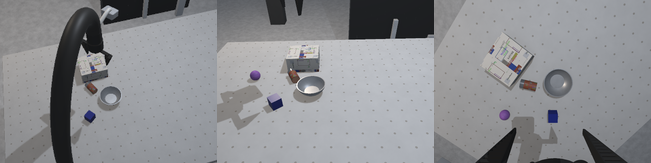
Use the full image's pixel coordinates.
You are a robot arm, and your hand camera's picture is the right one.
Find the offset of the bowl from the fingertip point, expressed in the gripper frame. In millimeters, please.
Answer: right by 49 mm, up by 4 mm, forward by 282 mm
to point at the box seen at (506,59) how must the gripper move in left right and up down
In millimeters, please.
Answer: left by 125 mm, up by 92 mm
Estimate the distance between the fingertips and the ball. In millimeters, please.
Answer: 313 mm
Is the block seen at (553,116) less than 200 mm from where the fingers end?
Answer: no
